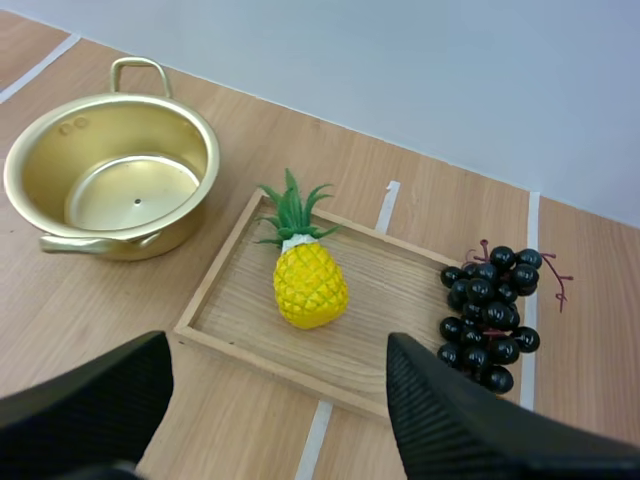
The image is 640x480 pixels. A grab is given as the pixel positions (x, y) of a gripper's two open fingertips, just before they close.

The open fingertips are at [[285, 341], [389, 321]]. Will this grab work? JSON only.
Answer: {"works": false, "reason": "slips"}

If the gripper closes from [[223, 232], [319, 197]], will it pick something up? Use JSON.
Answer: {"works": false, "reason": "slips"}

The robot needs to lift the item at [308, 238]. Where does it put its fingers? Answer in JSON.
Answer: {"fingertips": [[262, 263], [335, 255]]}

